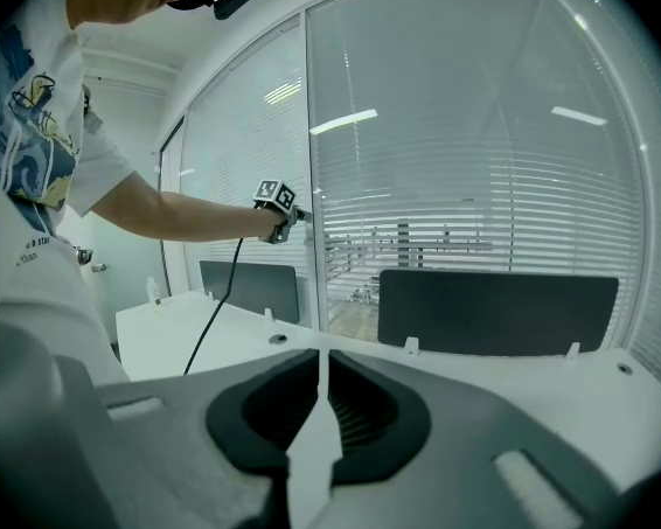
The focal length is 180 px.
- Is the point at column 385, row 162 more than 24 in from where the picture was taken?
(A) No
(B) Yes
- A
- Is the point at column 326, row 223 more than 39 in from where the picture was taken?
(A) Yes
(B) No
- B
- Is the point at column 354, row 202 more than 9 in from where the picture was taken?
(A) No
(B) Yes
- B
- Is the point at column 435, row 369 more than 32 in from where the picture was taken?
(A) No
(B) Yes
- A
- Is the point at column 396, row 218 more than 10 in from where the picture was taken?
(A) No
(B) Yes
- B
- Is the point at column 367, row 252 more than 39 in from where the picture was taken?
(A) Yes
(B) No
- B
